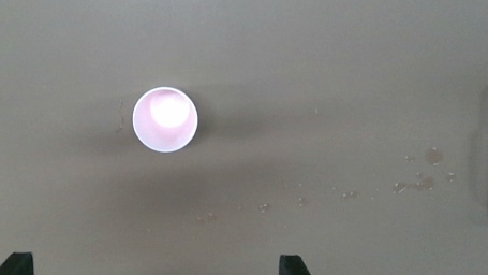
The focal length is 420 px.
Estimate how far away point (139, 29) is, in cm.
54.5
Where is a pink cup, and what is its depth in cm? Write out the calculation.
Location: (165, 115)
Opposite edges: (165, 87), (165, 152)
Size in the image = 152 - 87 = 65 px
Actual size ≈ 8.7 cm
Distance = focal length · actual size / size in the image = 420 · 8.7 / 65 = 56.2 cm
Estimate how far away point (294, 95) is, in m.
0.556
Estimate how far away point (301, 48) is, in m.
0.544
